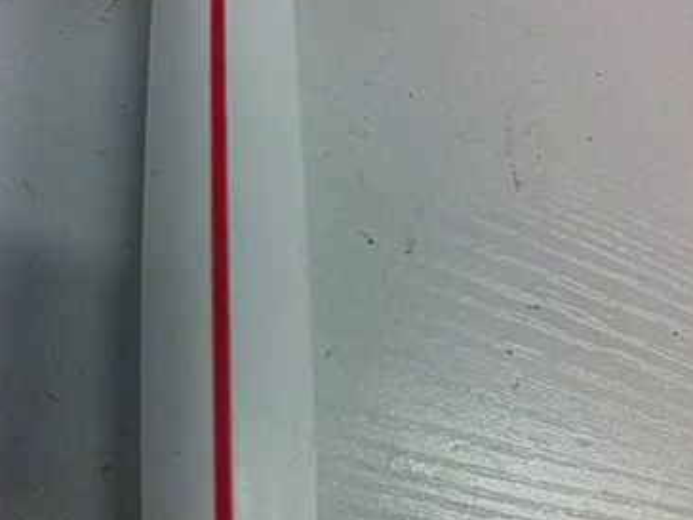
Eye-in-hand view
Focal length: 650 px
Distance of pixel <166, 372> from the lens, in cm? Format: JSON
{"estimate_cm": 9.6}
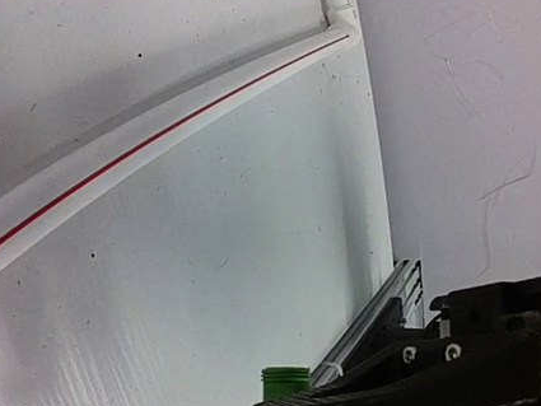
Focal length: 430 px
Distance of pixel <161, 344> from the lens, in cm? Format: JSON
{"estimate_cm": 24.9}
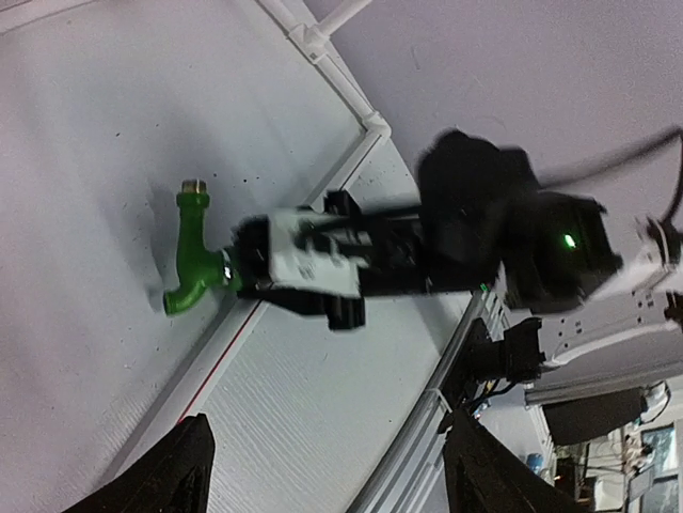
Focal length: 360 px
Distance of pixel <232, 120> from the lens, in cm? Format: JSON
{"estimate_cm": 38.9}
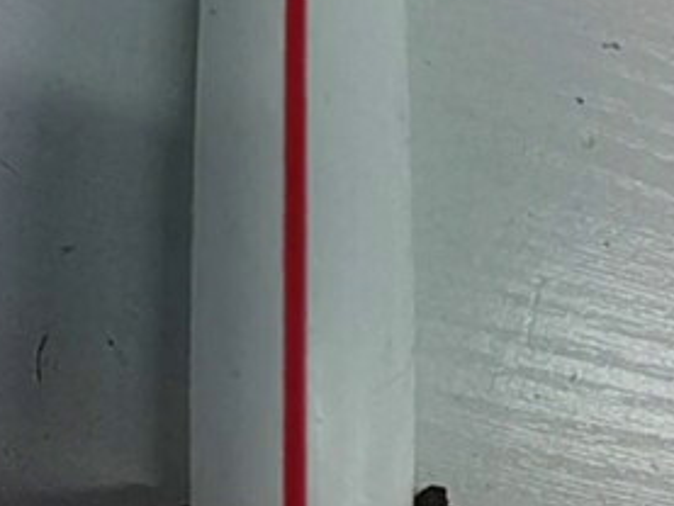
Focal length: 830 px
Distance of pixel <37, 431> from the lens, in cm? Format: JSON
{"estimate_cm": 10.6}
